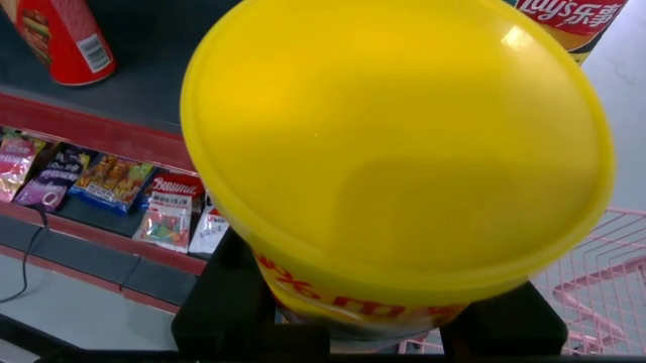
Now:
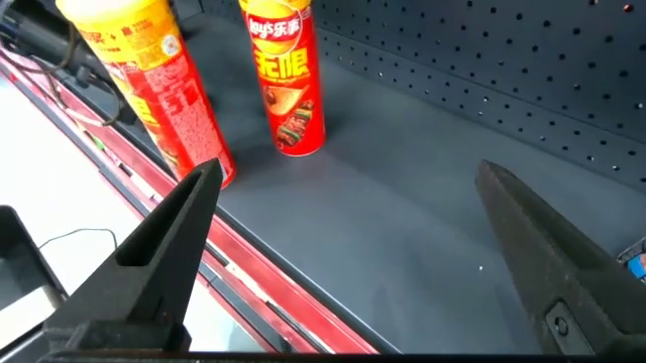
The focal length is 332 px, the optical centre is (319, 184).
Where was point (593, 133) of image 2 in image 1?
out of view
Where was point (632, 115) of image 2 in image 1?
out of view
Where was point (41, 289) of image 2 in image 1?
out of view
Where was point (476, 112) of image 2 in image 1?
out of view
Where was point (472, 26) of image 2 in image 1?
out of view
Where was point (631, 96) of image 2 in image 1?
out of view
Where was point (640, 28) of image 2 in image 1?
out of view
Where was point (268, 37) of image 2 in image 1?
out of view
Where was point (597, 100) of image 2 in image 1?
out of view
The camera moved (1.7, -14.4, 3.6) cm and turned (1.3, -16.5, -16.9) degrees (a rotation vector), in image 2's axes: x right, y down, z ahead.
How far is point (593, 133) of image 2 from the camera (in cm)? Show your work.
In image 1: out of view, so can't triangulate
Depth ≈ 33.3 cm
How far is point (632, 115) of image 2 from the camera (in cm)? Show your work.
In image 1: out of view, so can't triangulate
Depth ≈ 30.3 cm
